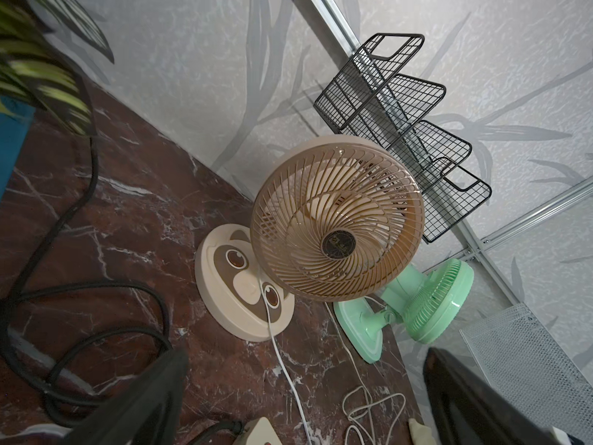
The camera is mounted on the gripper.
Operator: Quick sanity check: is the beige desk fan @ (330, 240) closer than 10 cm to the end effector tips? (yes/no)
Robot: no
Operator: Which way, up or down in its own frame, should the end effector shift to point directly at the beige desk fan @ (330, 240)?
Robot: down
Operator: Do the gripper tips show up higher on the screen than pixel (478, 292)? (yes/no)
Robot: no
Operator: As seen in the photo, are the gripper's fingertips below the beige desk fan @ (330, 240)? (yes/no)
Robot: yes
